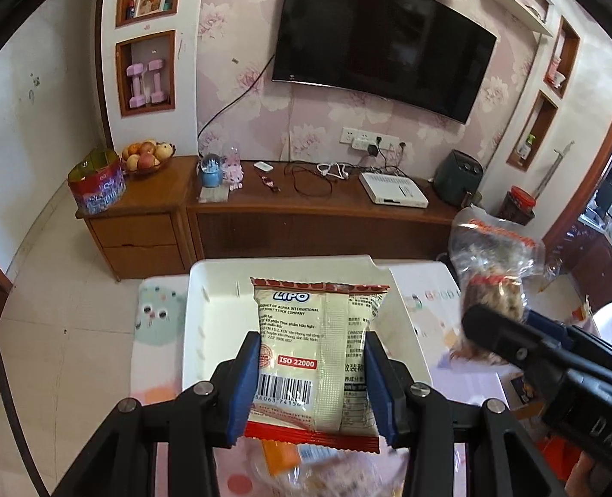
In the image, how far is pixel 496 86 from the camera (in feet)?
3.432

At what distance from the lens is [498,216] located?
145.5 centimetres

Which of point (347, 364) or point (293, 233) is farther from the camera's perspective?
point (293, 233)

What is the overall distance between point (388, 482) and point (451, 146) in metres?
1.683

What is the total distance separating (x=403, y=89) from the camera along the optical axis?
1064 millimetres

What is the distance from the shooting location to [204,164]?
3.507ft

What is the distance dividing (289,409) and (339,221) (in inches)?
45.01

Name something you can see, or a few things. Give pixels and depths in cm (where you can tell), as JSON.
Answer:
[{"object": "fruit bowl", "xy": [146, 154], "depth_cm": 89.8}, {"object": "wooden cabinet", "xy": [318, 213], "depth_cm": 115.4}, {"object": "white bin", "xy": [199, 325], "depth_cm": 36.4}, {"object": "clear bag", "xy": [495, 277]}]

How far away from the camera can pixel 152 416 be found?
0.061 m

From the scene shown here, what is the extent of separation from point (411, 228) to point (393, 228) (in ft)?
0.331

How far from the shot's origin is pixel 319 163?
140.9 centimetres

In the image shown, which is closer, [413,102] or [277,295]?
[277,295]

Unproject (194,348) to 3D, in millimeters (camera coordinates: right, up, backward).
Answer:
(-151, -131, -314)

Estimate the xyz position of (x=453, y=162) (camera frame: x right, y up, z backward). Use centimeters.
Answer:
(82.4, 50.4, -127.1)

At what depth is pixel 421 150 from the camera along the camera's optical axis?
1.395 meters

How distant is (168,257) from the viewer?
105.7cm

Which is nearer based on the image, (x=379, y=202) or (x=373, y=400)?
(x=373, y=400)

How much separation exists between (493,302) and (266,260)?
328mm
